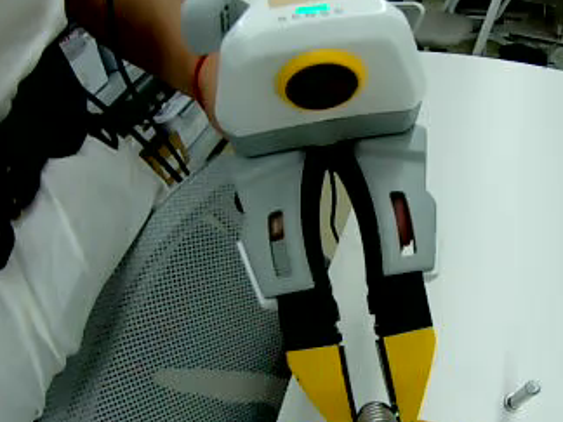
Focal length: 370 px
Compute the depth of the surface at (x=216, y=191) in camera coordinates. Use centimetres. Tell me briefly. In this image, the depth of the surface at (x=216, y=191) is roughly 31.6 cm.
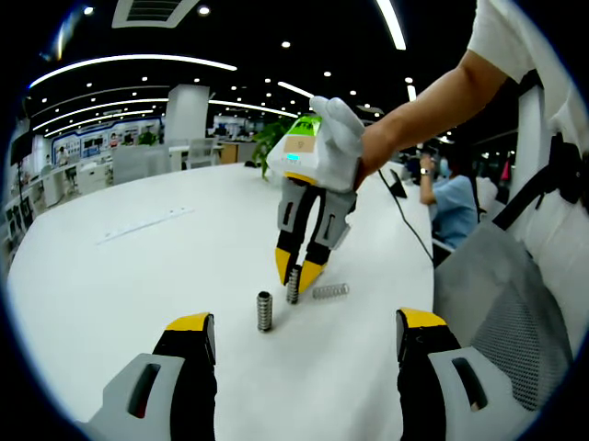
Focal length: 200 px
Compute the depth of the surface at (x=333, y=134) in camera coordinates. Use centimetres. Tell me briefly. In this image, the depth of the surface at (x=333, y=134) is roughly 13.0 cm.
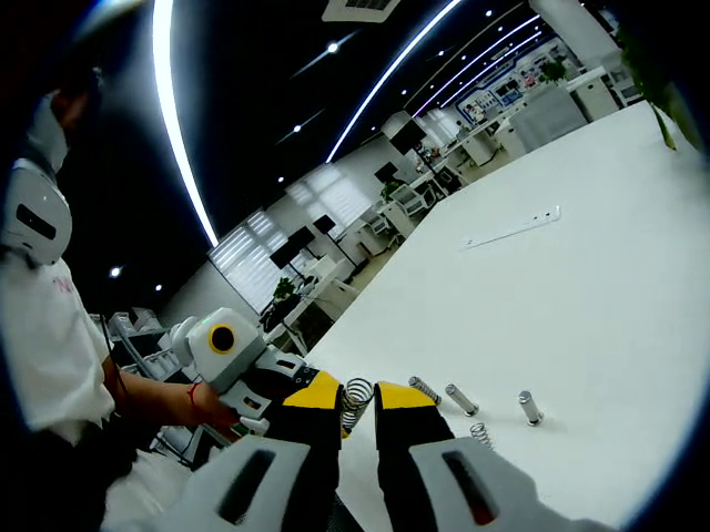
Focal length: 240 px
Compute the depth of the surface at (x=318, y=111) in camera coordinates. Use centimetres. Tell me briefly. In this image, the depth of the surface at (x=318, y=111) is roughly 336.1 cm.
